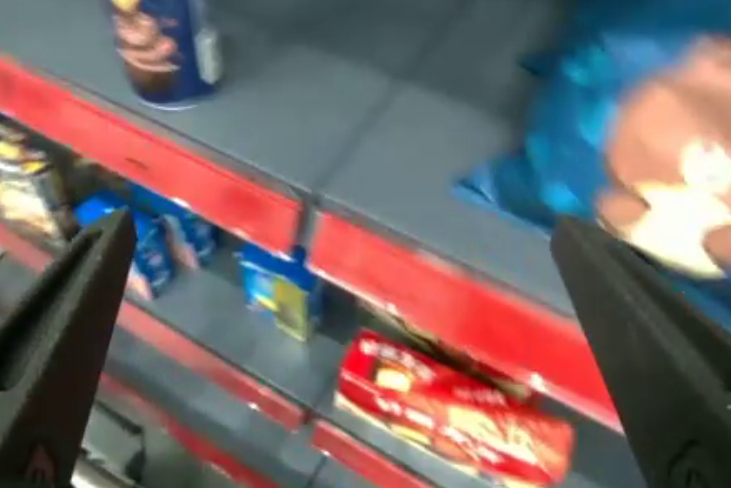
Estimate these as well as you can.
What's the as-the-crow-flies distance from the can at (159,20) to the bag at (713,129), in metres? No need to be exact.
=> Somewhere around 0.29 metres.
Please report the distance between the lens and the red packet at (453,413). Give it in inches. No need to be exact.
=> I'd estimate 22 inches.
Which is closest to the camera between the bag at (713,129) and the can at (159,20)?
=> The nearer one is the bag.
